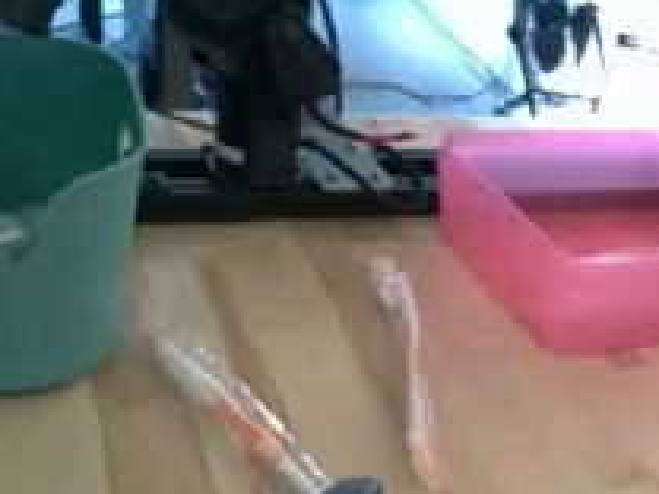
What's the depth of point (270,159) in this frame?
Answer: Looks like 27.6 in.
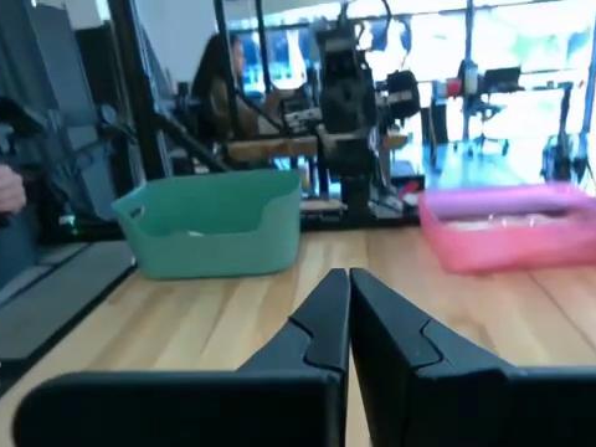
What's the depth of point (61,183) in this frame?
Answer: Looks like 31.5 in.
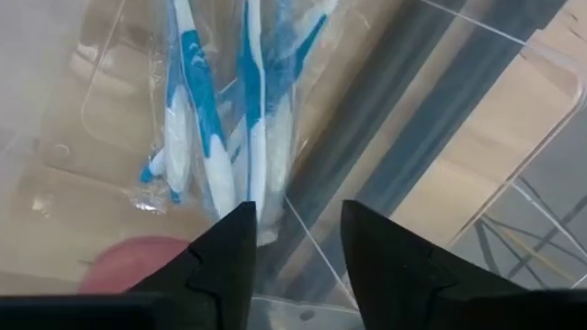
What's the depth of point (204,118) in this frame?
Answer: Looks like 6.5 in.
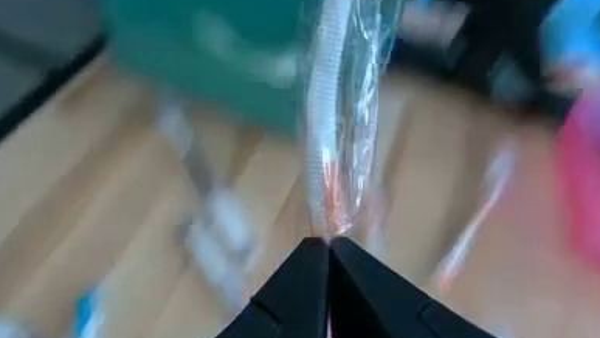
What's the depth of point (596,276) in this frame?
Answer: Looks like 17.0 in.
